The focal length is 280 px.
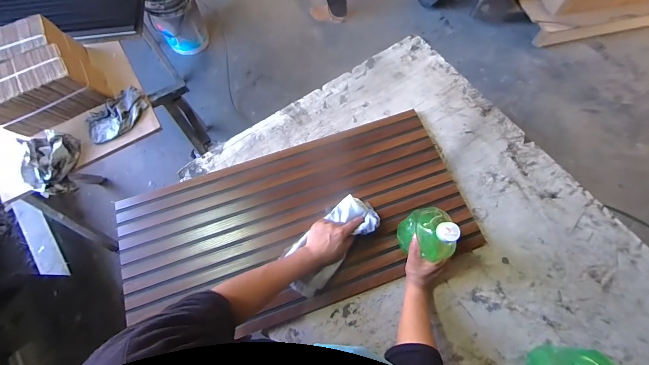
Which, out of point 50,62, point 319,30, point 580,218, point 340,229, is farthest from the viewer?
point 319,30

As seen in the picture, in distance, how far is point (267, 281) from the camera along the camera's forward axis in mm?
494

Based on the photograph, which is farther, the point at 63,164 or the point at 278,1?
the point at 278,1

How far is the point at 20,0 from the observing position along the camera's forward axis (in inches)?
41.95

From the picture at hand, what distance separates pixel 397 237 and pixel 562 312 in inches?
14.94

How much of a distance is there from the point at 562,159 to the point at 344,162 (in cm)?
149.0

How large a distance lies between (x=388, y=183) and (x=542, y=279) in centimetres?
39.3

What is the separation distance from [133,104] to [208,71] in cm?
106.9

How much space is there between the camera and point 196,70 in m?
1.881

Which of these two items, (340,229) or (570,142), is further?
(570,142)

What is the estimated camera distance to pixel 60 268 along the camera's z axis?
120.0 centimetres

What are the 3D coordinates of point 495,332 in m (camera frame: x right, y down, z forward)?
(0.355, 0.313, 0.582)

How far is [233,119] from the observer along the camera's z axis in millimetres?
1745

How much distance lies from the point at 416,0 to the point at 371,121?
1746 millimetres

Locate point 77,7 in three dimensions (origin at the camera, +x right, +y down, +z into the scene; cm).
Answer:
(-100.2, -71.1, 113.4)

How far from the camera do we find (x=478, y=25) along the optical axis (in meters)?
1.927

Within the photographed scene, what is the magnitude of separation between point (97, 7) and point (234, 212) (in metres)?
1.216

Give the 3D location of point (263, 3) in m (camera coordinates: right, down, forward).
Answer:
(-0.429, -1.263, 1.971)

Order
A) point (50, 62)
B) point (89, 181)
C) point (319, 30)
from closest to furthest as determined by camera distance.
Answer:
point (50, 62)
point (89, 181)
point (319, 30)

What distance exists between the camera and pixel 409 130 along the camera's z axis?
730 millimetres

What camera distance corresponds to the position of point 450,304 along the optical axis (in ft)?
1.961

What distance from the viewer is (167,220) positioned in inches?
24.93

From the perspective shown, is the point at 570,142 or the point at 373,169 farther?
the point at 570,142
